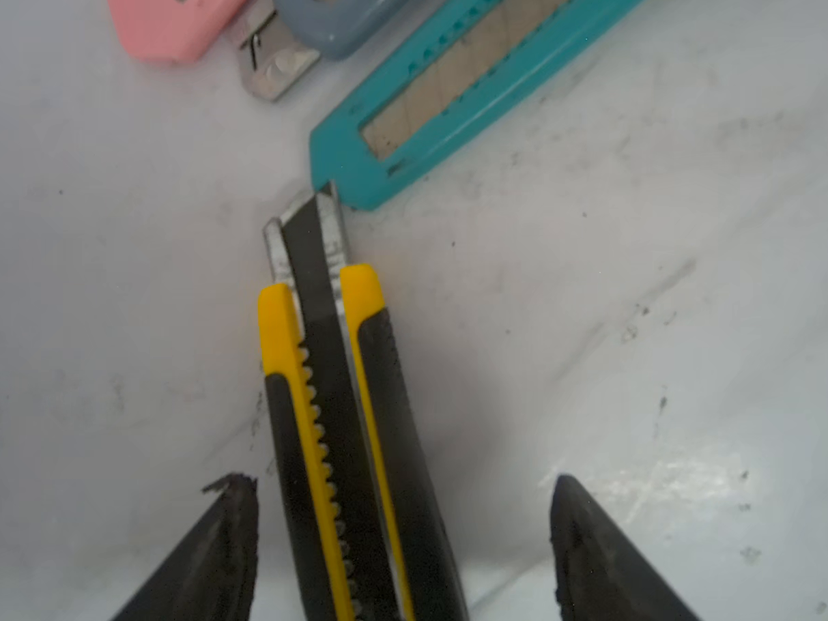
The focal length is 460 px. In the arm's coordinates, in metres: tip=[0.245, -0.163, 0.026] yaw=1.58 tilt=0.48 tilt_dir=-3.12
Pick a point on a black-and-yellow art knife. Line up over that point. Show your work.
Black-and-yellow art knife: pixel (346, 448)
Going straight down, the gripper lands at: (406, 500)
Gap right in the image ≈ -0.013 m
Gap up in the image ≈ 0.009 m
Image right, in the arm's axes = (cos(yaw), sin(yaw)) = (cos(1.58), sin(1.58)) = (-0.009, 1.000)
Image up, in the arm's axes = (-sin(yaw), cos(yaw)) = (-1.000, -0.009)
Move = gap right × image right + gap up × image up = -0.013 × (-0.009, 1.000) + 0.009 × (-1.000, -0.009) = (-0.009, -0.013) m
Target = tip + move = (0.245, -0.163) + (-0.009, -0.013) = (0.236, -0.176) m
Length of the move = √((-0.009)² + (-0.013)²) = 0.016 m
Lined up to begin with (within 0.02 m)? 0.016 < 0.02, so yes
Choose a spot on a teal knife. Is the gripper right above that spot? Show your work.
Teal knife: pixel (538, 31)
Going straight down, the gripper lands at: (406, 500)
Gap right in the image ≈ 0.030 m
Gap up in the image ≈ 0.095 m
Image right, in the arm's axes = (cos(yaw), sin(yaw)) = (cos(1.58), sin(1.58)) = (-0.009, 1.000)
Image up, in the arm's axes = (-sin(yaw), cos(yaw)) = (-1.000, -0.009)
Move = gap right × image right + gap up × image up = 0.030 × (-0.009, 1.000) + 0.095 × (-1.000, -0.009) = (-0.095, 0.029) m
Target = tip + move = (0.245, -0.163) + (-0.095, 0.029) = (0.150, -0.134) m
Length of the move = √((-0.095)² + 0.029²) = 0.099 m
Lined up (within 0.02 m)? 0.099 ≥ 0.02, so no
